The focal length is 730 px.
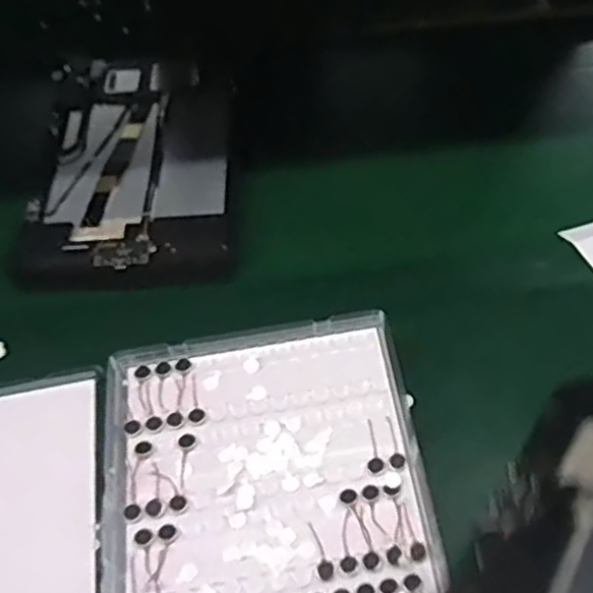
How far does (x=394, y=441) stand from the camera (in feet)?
1.349

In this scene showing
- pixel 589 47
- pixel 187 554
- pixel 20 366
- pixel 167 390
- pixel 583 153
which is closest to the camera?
pixel 187 554

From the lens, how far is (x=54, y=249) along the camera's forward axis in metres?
0.551

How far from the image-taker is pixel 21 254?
55.3 cm

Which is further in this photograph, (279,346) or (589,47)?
(589,47)

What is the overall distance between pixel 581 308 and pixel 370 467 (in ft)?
0.670

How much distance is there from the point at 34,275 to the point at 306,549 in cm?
28.7

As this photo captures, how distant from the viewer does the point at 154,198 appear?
575 mm

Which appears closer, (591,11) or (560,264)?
(560,264)

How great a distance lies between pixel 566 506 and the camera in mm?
249

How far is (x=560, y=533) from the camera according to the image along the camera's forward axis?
9.29 inches

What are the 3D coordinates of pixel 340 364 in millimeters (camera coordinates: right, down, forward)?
(28, 42, 448)

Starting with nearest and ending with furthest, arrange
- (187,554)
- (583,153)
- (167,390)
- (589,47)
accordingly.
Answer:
1. (187,554)
2. (167,390)
3. (583,153)
4. (589,47)

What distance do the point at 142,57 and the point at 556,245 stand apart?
1.331ft

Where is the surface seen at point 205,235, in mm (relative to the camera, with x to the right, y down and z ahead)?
(-63, -44, 546)

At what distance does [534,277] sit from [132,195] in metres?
0.306

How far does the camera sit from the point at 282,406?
43.6 cm

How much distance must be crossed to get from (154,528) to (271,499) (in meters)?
0.062

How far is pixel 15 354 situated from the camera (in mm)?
524

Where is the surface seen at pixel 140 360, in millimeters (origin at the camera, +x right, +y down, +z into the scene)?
(-92, 39, 461)

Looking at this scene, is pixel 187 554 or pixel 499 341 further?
pixel 499 341

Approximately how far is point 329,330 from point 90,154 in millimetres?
267

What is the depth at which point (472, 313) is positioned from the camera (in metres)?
0.501
